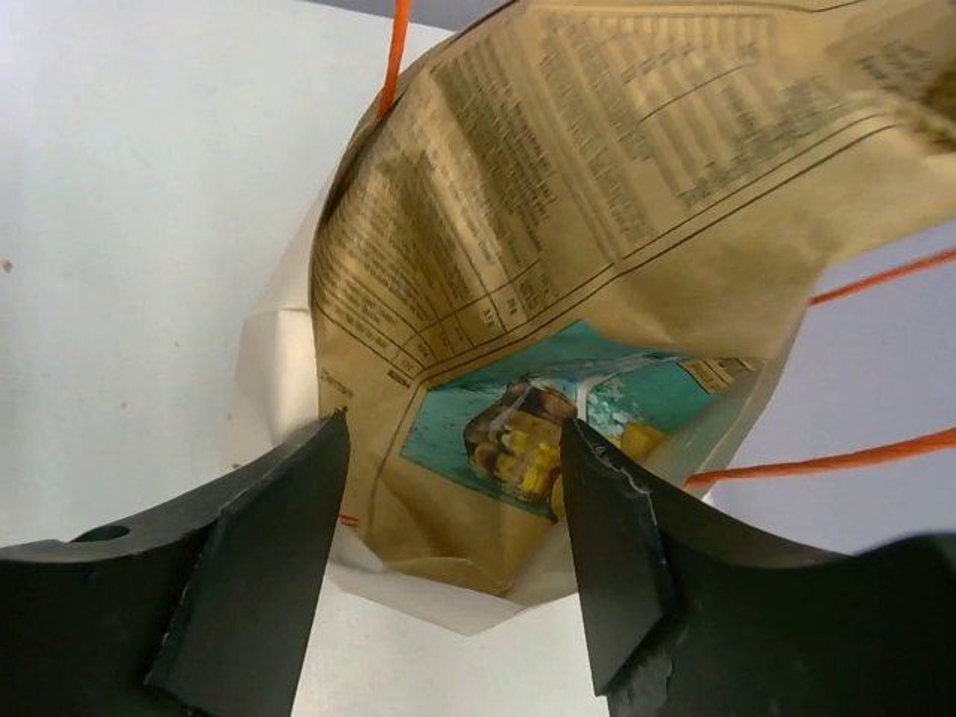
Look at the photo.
[request] need to line the fingers up with the chip bag at <598, 196>, which way, left or right? Answer in JSON.
[reply] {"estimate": "right"}
[request] How far back from the lens is the chip bag at <598, 196> in cm? Answer in JSON.
[reply] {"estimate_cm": 13.9}
